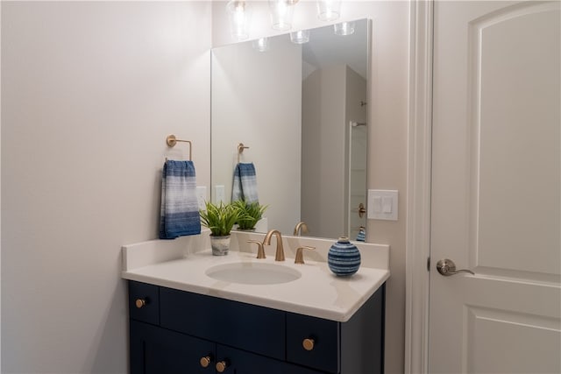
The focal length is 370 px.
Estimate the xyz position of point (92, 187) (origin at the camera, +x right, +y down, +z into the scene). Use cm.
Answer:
(-69, 0, 135)

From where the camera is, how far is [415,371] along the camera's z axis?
4.73 feet

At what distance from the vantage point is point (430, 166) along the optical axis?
4.73 feet

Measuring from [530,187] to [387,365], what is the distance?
88 centimetres

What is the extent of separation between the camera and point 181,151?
175cm

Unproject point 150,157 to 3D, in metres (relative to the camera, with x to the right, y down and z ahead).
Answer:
(-0.56, -0.13, 1.58)

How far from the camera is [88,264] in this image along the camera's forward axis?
4.43ft

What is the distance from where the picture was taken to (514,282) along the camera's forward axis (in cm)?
132

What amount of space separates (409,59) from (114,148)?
1200 mm

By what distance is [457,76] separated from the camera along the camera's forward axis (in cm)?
140

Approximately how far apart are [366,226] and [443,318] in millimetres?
456

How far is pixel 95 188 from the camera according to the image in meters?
1.36

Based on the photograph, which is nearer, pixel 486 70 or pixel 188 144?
pixel 486 70

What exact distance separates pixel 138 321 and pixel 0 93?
0.94 metres

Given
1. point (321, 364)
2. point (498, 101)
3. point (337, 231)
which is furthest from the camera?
point (337, 231)

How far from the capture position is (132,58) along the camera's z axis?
1.49 meters

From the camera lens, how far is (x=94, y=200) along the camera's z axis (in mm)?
1355

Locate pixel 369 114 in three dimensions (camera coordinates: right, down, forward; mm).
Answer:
(372, -304, 1537)

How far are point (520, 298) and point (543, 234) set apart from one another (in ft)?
0.79

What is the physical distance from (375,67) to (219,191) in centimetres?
97

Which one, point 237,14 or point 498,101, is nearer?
point 498,101

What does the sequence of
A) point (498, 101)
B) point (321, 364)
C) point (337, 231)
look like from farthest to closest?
point (337, 231)
point (498, 101)
point (321, 364)

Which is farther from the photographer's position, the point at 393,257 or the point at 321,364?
the point at 393,257
